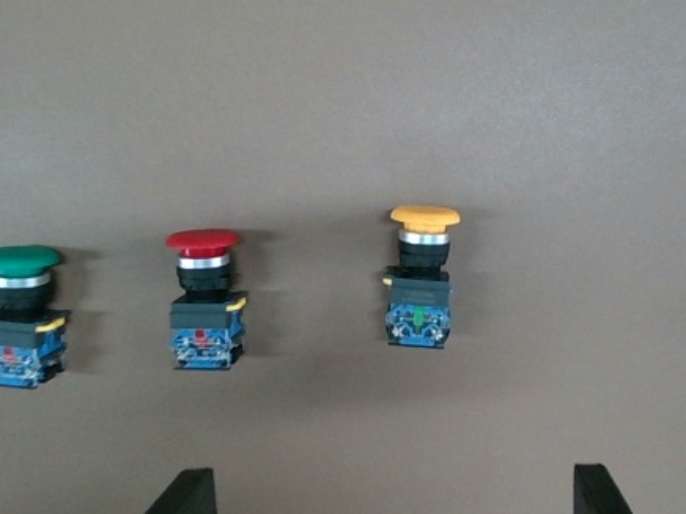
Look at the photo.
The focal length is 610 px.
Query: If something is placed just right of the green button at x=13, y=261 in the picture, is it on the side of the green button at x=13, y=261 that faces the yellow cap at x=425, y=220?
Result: yes
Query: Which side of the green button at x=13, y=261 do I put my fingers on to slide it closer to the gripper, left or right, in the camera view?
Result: left
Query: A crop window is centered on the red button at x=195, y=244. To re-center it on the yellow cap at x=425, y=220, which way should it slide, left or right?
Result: right
